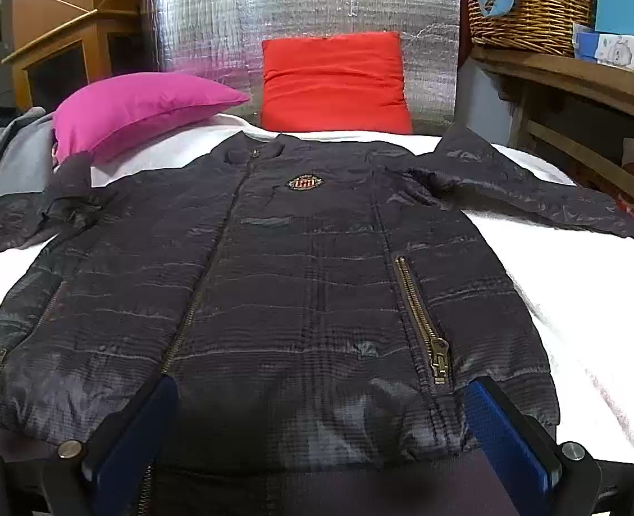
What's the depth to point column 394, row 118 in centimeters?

83.7

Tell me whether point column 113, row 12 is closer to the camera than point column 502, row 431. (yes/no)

no

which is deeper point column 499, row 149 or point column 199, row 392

point column 499, row 149

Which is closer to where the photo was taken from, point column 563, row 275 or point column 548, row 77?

point column 563, row 275

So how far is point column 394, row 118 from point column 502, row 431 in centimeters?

87.5

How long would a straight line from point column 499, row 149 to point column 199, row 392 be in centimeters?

78.2

